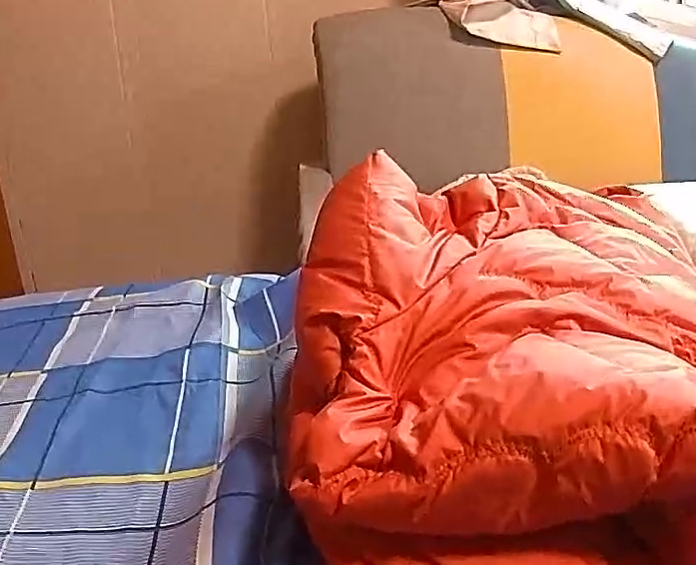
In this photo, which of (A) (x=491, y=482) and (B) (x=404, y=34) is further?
(B) (x=404, y=34)

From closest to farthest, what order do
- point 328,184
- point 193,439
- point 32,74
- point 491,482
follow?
1. point 491,482
2. point 193,439
3. point 328,184
4. point 32,74

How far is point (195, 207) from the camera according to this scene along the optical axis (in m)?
1.667

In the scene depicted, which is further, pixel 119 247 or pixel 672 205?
pixel 119 247

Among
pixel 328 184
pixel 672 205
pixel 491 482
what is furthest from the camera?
pixel 328 184

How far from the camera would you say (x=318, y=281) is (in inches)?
12.94

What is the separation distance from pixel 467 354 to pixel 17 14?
5.602ft

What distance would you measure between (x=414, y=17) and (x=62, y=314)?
100.8 cm

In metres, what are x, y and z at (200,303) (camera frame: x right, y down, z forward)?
(-0.145, 0.020, 0.599)

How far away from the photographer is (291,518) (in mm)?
304

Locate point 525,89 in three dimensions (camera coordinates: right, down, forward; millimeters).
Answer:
(386, -428, 1256)

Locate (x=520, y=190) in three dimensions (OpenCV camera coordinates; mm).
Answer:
(119, -67, 412)

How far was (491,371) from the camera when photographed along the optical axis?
0.255 metres

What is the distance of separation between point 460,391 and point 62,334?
44.4 cm

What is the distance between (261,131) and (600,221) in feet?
4.225

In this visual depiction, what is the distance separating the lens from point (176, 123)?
157.9 cm

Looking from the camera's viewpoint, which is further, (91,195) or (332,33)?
(91,195)

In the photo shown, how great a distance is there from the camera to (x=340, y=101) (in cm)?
126.6

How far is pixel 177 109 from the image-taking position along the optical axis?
156.5 cm

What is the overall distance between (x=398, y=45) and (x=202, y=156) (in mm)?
636

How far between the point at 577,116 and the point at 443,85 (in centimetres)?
30.0

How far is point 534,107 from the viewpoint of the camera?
125.9cm

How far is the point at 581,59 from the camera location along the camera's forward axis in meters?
1.251
